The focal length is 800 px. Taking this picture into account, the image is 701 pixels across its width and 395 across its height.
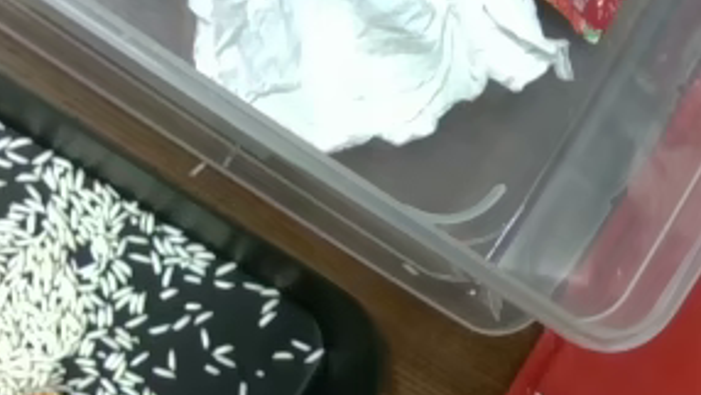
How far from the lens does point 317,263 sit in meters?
0.27

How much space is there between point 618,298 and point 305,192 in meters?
0.12

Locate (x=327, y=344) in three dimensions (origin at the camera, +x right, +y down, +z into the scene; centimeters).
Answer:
(-0.7, 5.0, 26.8)

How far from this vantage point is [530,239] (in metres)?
0.28

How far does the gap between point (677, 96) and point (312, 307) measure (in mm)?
152

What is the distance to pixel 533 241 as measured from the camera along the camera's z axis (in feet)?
0.92

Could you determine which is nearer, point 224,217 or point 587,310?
point 587,310

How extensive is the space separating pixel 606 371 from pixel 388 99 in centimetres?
13.2

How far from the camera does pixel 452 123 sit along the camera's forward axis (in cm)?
27.3

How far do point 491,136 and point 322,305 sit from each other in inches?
3.23

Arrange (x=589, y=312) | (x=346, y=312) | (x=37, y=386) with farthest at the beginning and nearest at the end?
(x=346, y=312) → (x=37, y=386) → (x=589, y=312)

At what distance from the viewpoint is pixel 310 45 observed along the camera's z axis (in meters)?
0.26

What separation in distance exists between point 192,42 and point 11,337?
0.335 ft

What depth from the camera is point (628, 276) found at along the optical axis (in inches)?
7.64

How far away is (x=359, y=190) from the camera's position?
169 millimetres

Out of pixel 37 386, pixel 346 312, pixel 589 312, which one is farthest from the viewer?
pixel 346 312

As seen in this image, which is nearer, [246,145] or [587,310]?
[587,310]

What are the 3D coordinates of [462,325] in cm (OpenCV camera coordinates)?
(4.0, 4.6, 28.0)

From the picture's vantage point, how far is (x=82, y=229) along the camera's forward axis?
0.830 feet

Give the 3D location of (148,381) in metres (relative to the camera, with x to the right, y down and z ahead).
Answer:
(-0.062, 0.058, 0.255)

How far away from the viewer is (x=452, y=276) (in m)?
0.28

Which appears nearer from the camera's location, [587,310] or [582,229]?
[587,310]

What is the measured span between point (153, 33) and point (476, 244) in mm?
122
